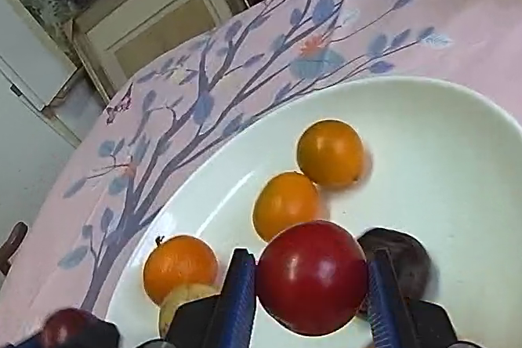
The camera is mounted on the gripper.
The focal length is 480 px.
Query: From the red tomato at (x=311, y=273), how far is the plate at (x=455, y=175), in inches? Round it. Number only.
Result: 5
